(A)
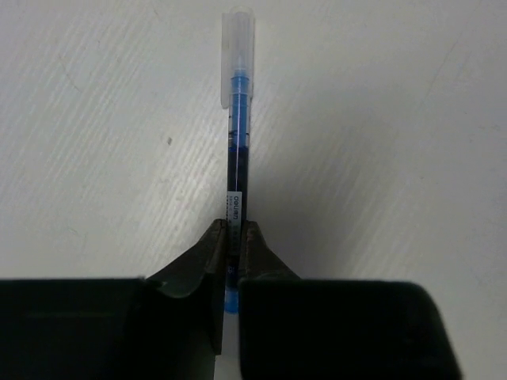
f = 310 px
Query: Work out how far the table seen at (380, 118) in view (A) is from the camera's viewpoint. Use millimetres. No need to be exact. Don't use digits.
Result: One hundred forty-seven millimetres.
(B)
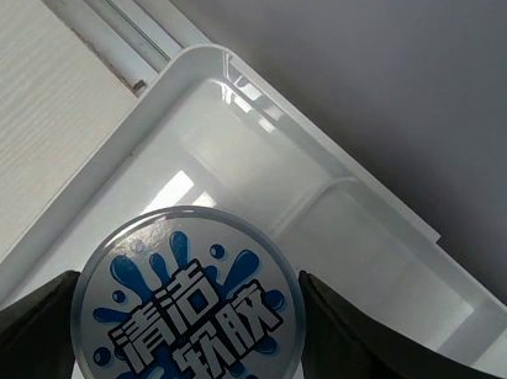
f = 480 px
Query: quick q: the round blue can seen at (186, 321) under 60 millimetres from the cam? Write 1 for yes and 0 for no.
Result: 0
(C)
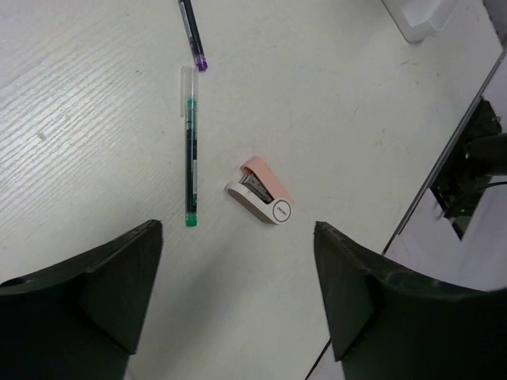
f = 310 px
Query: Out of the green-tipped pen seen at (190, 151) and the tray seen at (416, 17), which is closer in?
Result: The green-tipped pen.
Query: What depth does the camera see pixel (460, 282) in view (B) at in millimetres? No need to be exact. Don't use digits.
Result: Two hundred twenty-eight millimetres.
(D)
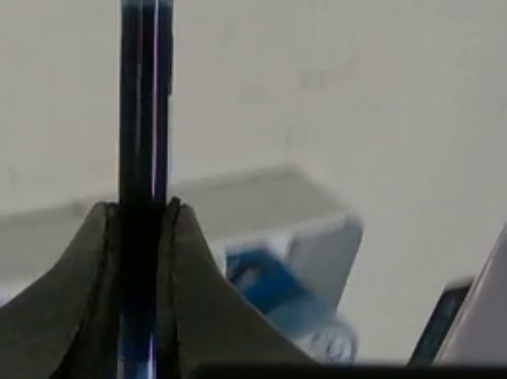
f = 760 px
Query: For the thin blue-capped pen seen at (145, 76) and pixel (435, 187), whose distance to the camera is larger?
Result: Pixel (435, 187).
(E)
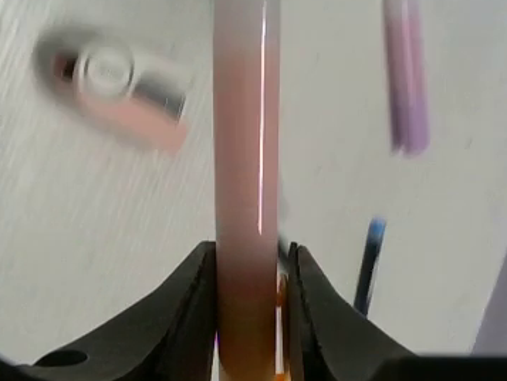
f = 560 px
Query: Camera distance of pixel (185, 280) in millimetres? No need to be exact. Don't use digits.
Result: One hundred twelve millimetres.
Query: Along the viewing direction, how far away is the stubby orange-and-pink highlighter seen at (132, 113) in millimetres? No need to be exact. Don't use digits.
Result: Two hundred thirty-four millimetres.
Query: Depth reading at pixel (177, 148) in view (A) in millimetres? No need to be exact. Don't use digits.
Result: One hundred forty-six millimetres.
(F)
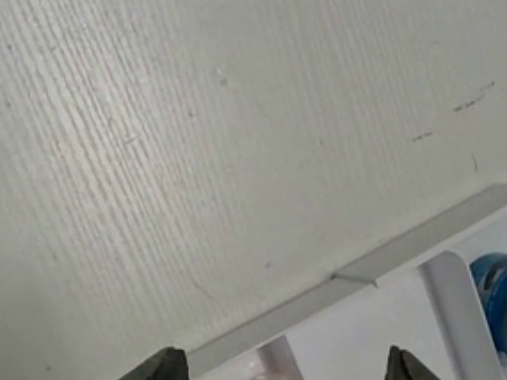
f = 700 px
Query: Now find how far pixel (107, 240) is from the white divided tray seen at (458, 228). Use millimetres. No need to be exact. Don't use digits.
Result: One hundred seventy-three millimetres.
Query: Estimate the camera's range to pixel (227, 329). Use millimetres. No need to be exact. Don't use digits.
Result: Three hundred forty-two millimetres.
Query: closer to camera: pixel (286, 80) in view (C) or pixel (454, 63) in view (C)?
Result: Pixel (286, 80) in view (C).
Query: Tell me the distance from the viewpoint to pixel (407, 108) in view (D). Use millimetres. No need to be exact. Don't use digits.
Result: Four hundred twenty millimetres.
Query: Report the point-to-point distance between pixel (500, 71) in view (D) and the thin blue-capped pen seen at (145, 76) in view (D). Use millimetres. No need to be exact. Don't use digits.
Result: Three hundred sixty-six millimetres.
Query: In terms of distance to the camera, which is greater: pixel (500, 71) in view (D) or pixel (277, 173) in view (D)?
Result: Pixel (500, 71) in view (D).
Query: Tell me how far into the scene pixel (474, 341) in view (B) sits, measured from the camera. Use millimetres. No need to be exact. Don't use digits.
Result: Two hundred forty-two millimetres.
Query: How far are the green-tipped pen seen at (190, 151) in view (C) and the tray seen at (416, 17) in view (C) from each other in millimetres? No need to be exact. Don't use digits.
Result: Three hundred seventy-eight millimetres.
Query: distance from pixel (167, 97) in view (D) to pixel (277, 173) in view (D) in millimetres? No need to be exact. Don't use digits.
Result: Two hundred fifty-six millimetres.
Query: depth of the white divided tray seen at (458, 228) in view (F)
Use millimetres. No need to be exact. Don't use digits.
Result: Three hundred fifty-one millimetres.
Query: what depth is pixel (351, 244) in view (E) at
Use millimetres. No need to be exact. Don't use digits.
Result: Four hundred six millimetres.
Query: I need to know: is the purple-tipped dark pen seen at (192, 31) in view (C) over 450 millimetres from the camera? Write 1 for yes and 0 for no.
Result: 0
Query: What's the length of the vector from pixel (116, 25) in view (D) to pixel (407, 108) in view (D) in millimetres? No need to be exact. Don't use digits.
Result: One hundred ninety-three millimetres.
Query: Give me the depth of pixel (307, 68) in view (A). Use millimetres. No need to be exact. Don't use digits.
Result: One hundred forty-six millimetres.
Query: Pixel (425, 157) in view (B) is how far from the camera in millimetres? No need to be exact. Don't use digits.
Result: Two hundred millimetres.
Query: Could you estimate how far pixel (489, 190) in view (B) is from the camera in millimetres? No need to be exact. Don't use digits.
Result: One hundred eighty-four millimetres.
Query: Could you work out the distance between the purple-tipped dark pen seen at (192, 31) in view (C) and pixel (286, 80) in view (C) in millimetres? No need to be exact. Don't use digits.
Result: One hundred nine millimetres.
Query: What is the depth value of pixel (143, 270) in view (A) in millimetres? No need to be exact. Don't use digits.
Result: One hundred forty-eight millimetres.
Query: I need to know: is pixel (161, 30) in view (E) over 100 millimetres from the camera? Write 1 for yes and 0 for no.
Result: 1
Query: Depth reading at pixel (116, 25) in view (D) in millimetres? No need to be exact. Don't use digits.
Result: Two hundred eighty-four millimetres.
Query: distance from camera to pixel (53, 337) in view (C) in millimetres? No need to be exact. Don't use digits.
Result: Sixty-eight millimetres.
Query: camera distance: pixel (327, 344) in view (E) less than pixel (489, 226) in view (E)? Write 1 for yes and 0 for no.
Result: 1
